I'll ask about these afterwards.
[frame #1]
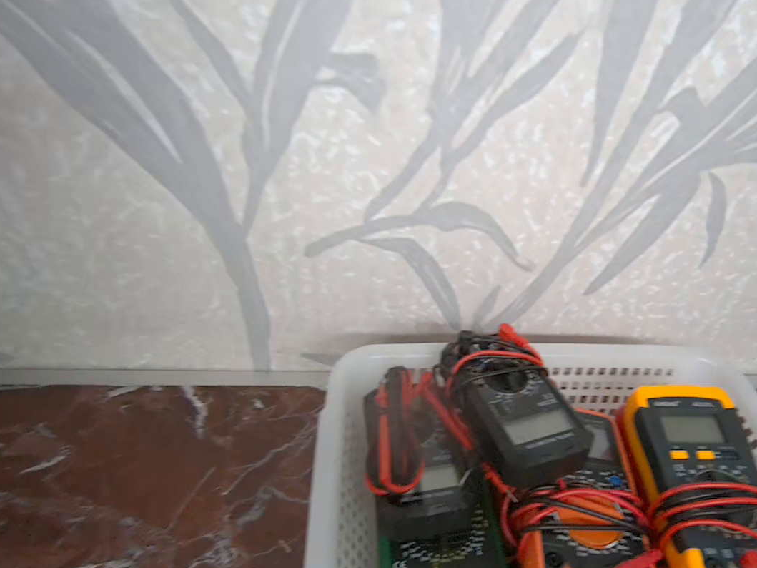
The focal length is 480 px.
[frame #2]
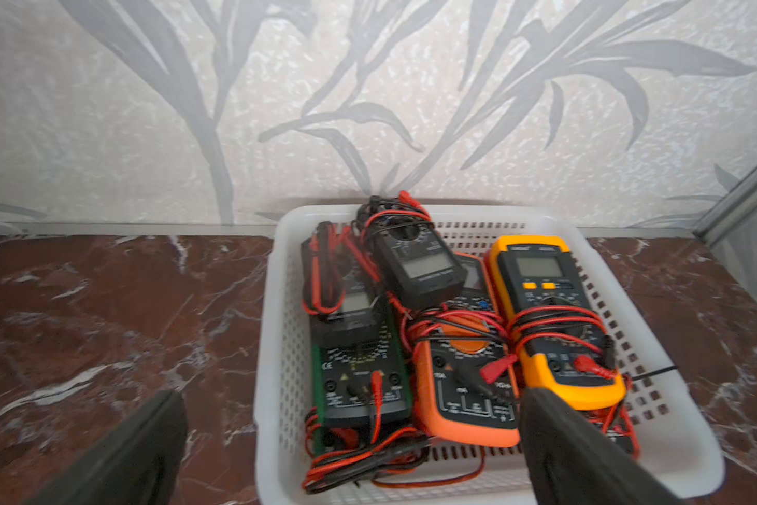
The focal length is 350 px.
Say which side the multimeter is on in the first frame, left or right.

right

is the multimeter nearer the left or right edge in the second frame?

right

